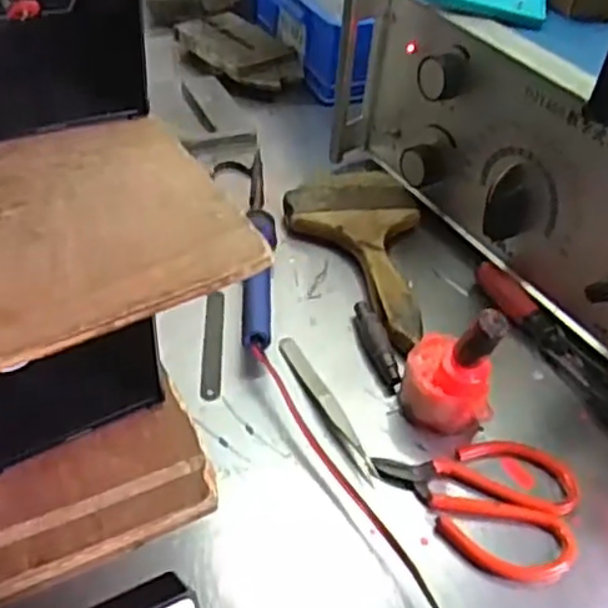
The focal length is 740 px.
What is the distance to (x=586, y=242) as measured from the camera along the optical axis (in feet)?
1.515

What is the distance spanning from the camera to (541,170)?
1.533 feet

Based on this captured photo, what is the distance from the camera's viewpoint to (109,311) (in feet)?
0.887

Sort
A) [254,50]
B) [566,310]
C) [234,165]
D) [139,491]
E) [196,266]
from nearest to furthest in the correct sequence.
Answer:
1. [196,266]
2. [139,491]
3. [566,310]
4. [234,165]
5. [254,50]

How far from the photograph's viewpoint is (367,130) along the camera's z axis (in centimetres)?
62.3

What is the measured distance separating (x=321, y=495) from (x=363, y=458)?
0.029m

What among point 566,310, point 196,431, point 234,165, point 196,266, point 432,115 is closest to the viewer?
point 196,266

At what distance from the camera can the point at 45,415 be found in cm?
45.3

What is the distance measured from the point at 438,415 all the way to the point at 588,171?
17.5cm

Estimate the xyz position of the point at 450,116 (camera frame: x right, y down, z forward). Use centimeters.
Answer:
(10.7, -13.7, 53.4)

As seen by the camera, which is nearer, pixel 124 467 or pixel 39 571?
pixel 39 571

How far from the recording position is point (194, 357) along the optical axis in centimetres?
45.4

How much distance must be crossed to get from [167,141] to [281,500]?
192 millimetres

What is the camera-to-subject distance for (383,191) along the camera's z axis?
1.897 ft

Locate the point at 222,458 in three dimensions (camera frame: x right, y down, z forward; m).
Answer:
(-0.043, 0.083, 0.402)

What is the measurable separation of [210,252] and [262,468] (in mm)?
154

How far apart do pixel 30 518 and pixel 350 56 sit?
1.273ft

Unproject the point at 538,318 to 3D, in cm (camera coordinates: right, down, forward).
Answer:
(15.7, 1.0, 49.3)

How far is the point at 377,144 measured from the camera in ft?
2.039

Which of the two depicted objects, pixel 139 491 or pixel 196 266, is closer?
pixel 196 266

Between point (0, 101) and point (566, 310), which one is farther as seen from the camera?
point (566, 310)

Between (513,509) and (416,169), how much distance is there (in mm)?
268

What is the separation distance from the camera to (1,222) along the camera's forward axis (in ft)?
0.986
